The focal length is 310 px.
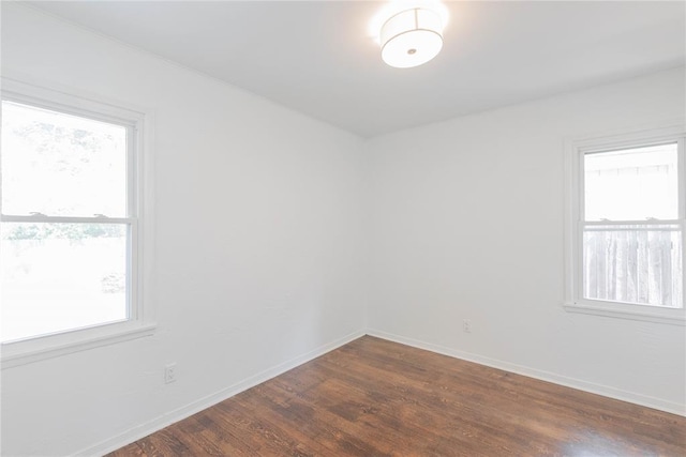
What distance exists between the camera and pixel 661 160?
8.14 feet

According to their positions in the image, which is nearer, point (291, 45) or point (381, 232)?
point (291, 45)

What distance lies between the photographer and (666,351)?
2.37 meters

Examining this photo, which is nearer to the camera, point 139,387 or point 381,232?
point 139,387

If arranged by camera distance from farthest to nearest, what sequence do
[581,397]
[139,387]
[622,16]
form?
1. [581,397]
2. [139,387]
3. [622,16]

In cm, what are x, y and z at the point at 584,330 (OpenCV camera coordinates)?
(212, 89, 269)

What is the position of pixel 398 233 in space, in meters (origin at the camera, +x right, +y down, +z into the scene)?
(0.70, 0.07, 3.88)

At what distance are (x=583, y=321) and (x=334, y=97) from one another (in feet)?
9.87

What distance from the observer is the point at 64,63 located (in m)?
1.81

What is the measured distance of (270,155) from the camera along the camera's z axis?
117 inches

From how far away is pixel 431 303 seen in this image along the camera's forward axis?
360 centimetres

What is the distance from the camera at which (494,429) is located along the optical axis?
2158 millimetres

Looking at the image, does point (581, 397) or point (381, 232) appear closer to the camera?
point (581, 397)

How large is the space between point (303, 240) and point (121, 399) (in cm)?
194

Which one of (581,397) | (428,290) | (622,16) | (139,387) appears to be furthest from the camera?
(428,290)

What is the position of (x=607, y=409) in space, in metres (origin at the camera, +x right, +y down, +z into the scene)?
(2.06, 1.41, 2.39)

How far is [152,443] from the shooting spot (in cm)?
202

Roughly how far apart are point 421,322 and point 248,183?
8.32 ft

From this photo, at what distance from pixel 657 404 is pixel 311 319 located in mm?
3003

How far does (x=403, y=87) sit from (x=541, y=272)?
2146 mm

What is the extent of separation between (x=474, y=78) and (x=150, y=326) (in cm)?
309

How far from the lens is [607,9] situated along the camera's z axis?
171 centimetres

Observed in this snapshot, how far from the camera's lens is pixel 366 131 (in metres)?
3.87
